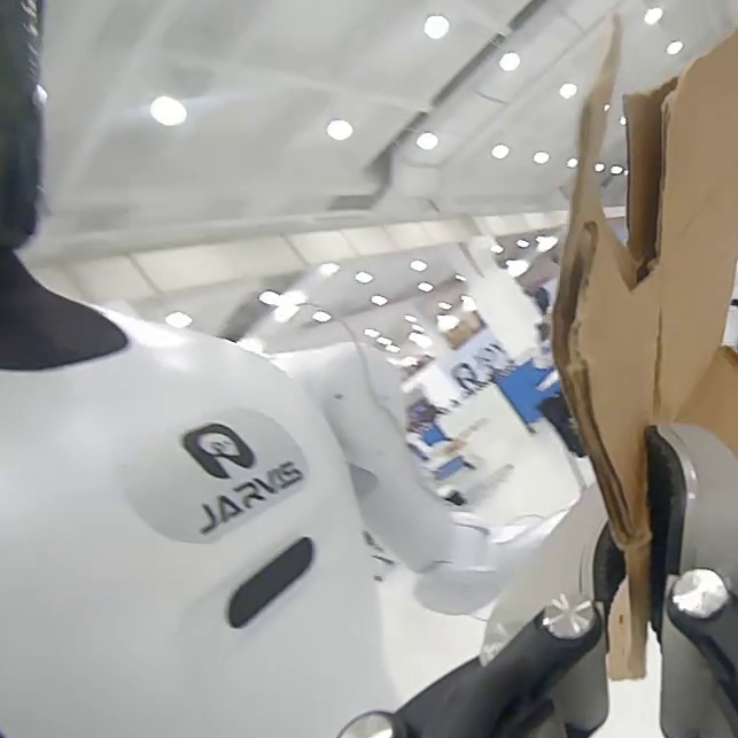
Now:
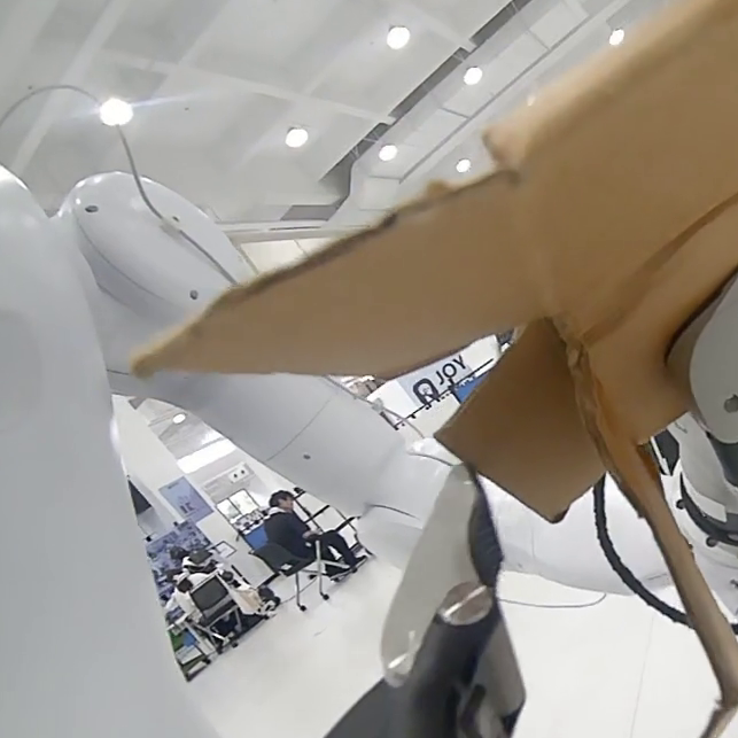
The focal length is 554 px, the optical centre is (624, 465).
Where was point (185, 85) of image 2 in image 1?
[233, 80]
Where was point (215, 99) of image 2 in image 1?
[261, 93]
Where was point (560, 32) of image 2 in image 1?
[596, 14]
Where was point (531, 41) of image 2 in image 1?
[568, 24]
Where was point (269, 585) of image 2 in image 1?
hidden
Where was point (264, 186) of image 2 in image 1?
[308, 175]
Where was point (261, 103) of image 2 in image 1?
[305, 96]
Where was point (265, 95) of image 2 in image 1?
[309, 88]
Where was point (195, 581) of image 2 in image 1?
hidden
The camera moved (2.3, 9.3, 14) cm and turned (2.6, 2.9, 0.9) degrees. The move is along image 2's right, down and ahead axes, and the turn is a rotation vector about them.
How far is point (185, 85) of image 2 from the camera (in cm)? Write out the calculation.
Match in image 1: (233, 80)
Lens distortion: too large to triangulate
Depth ≈ 362.2 cm
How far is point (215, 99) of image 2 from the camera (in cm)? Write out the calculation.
Match in image 1: (261, 93)
Lens distortion: too large to triangulate
Depth ≈ 385.1 cm
